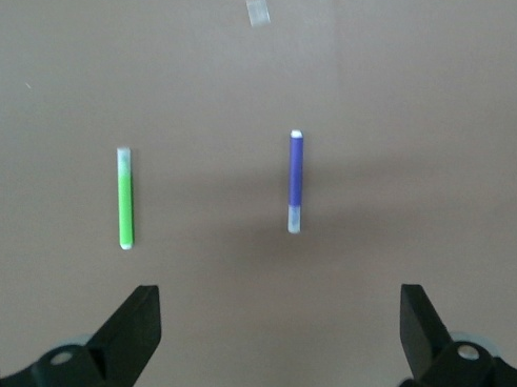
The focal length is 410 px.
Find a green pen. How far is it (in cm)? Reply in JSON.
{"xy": [121, 151], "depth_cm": 51.8}
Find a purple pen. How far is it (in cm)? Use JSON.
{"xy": [297, 136], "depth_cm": 51.7}
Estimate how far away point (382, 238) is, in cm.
54.3
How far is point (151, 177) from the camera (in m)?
0.527
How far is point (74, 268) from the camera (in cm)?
54.0
